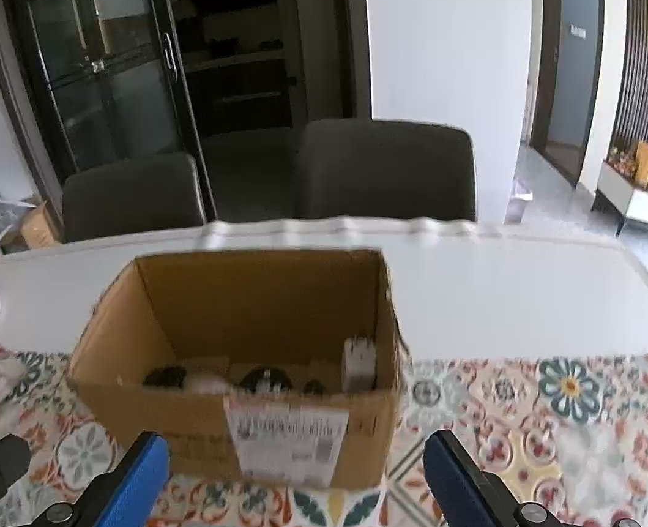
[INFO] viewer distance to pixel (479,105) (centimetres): 127
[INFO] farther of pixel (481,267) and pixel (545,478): pixel (481,267)
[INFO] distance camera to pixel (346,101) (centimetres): 142
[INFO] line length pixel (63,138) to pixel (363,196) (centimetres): 154
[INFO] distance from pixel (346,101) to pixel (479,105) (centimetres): 51
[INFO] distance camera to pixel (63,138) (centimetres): 143
